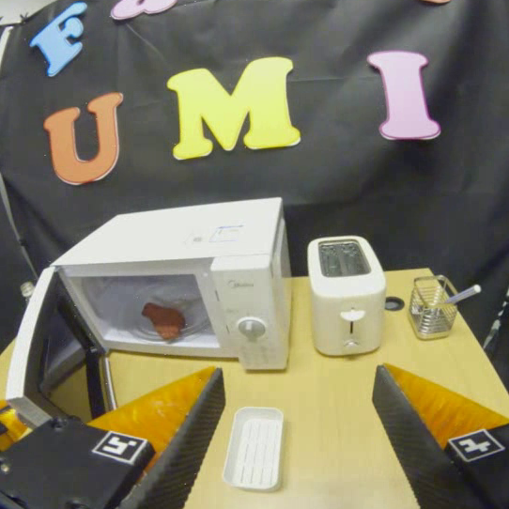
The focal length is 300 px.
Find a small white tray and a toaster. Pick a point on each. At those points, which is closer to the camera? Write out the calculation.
Small white tray: pixel (256, 435), depth ~ 36.8 cm
Toaster: pixel (344, 264), depth ~ 53.4 cm
Compare the depths: 36.8 < 53.4
Closer to the camera: small white tray
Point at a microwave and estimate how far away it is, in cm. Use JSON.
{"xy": [168, 285], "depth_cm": 70.4}
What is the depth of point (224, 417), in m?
0.409
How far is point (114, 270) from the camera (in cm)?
43.4
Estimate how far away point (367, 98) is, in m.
0.686
